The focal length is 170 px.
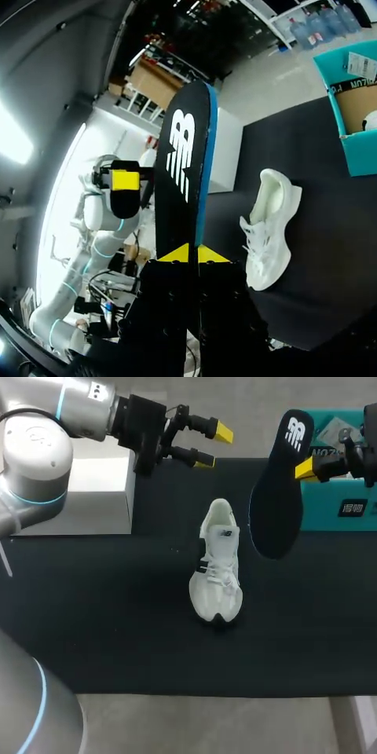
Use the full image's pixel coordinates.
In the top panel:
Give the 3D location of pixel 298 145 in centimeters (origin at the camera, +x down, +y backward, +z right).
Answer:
(-12.6, -40.3, 32.6)

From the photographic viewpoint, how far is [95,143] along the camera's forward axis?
419.4 centimetres

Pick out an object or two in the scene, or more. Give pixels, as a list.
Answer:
- insole (181, 173)

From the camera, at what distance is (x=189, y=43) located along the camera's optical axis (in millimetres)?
3514

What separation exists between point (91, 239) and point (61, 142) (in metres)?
3.846

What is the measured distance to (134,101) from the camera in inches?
174.34

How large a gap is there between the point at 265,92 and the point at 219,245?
208.4 centimetres

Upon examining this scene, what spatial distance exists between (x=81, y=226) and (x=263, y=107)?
234.4 cm

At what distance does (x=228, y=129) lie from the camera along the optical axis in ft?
1.965

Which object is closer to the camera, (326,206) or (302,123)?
(326,206)

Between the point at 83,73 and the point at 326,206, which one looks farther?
the point at 83,73

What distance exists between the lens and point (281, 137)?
18.53 inches

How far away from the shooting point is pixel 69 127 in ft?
12.196

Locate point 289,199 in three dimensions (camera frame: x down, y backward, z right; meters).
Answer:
(0.026, -0.337, 0.237)

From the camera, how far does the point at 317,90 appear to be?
1.060m

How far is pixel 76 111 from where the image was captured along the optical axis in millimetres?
3782

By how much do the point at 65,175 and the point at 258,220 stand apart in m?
4.986

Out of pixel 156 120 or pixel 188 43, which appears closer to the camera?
pixel 188 43
